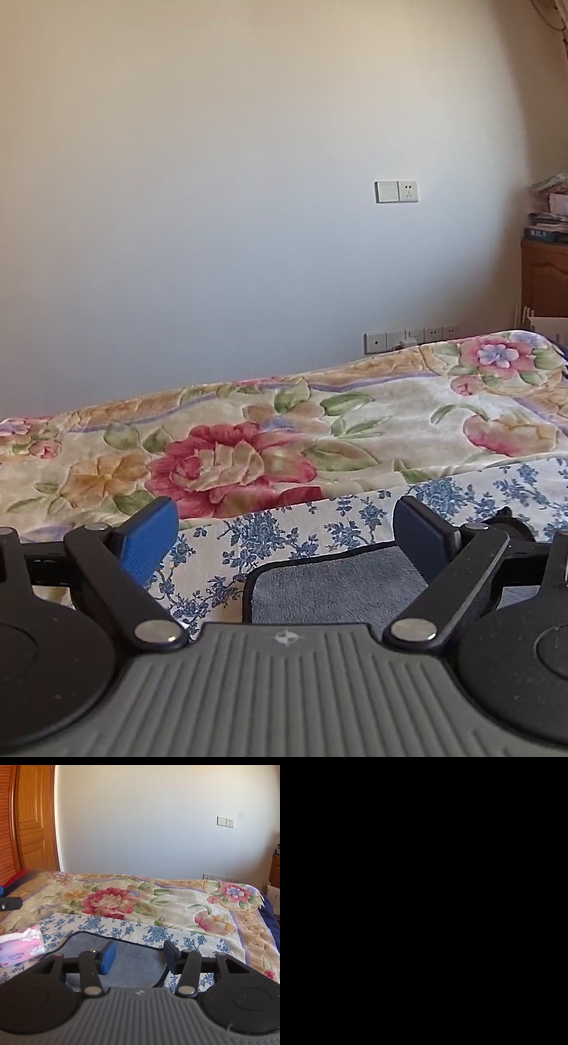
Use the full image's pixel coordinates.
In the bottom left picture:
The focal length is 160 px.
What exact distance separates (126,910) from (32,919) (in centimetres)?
41.3

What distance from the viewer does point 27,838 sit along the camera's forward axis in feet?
4.12

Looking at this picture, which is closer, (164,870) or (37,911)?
(37,911)

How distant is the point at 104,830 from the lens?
1.56m

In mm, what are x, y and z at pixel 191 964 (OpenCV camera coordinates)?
(27, 31, 77)

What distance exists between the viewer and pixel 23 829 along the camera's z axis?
3.854 ft

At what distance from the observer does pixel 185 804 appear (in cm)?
123.0

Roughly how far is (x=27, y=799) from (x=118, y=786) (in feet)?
3.29

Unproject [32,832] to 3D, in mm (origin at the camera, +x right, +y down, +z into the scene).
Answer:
(-1169, -786, 1307)

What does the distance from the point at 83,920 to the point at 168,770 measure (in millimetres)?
1512

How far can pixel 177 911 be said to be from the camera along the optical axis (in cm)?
62.0

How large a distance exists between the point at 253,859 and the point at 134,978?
1.61 m

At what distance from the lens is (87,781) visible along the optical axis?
129.9 cm

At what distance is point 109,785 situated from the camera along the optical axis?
4.238 ft

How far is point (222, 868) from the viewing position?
1.42 meters

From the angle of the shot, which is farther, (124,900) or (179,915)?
(124,900)

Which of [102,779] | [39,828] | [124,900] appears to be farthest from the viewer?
[39,828]
